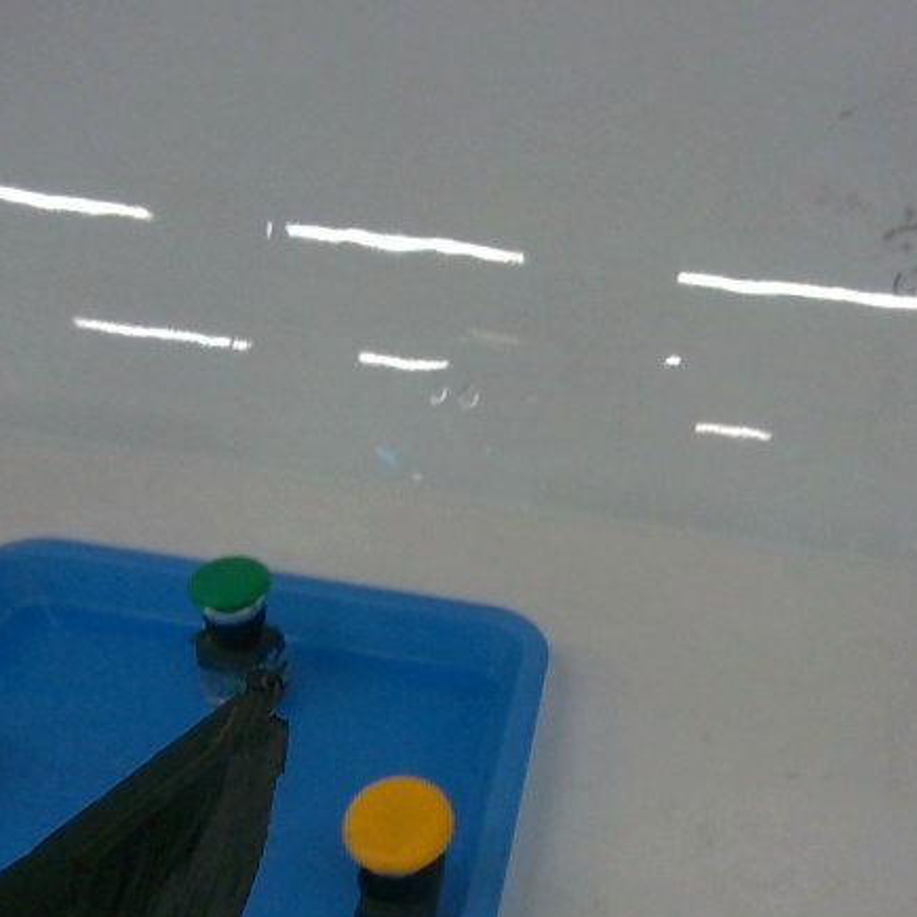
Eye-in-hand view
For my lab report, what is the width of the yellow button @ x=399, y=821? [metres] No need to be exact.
Around 0.04 metres across.
